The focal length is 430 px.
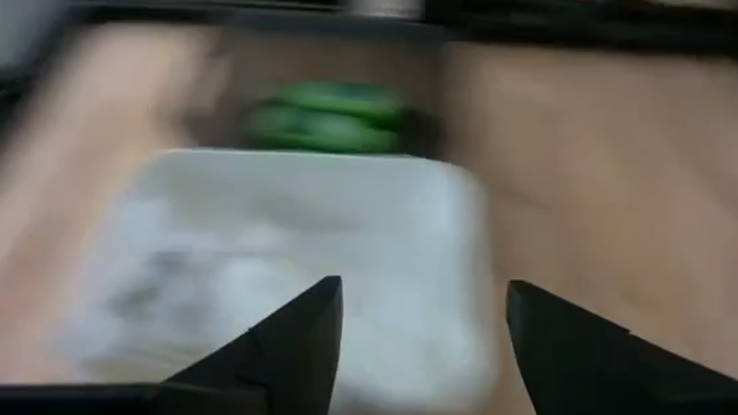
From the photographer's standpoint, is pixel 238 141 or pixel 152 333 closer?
pixel 152 333

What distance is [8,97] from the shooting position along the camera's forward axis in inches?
15.23

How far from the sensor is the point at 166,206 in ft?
0.80

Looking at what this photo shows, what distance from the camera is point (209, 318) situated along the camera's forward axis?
9.06 inches

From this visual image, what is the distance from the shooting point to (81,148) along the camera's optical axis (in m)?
0.37

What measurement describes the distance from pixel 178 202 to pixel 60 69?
282mm

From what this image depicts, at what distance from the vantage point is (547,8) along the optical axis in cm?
45.9

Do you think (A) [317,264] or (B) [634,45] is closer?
(A) [317,264]

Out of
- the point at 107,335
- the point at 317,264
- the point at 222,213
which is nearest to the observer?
the point at 107,335

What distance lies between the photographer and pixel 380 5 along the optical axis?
1.517 ft

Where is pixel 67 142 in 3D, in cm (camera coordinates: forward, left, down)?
(37.5, 25.6, -5.5)

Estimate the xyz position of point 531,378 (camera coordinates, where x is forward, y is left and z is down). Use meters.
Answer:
(0.090, -0.035, 0.037)

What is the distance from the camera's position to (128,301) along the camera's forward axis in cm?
21.0

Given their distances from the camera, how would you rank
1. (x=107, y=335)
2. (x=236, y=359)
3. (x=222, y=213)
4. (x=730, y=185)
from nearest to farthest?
(x=236, y=359), (x=107, y=335), (x=222, y=213), (x=730, y=185)

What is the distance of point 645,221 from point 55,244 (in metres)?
0.45

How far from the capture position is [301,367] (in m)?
0.07

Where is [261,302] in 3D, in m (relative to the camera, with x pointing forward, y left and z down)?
(0.243, 0.060, 0.054)

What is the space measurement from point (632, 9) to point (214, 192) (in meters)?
0.45

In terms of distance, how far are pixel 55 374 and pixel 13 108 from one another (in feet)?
0.81

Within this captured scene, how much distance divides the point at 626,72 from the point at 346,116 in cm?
30.4

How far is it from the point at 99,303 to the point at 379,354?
13.4 cm

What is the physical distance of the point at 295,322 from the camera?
3.14 inches

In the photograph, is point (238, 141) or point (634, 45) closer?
point (238, 141)
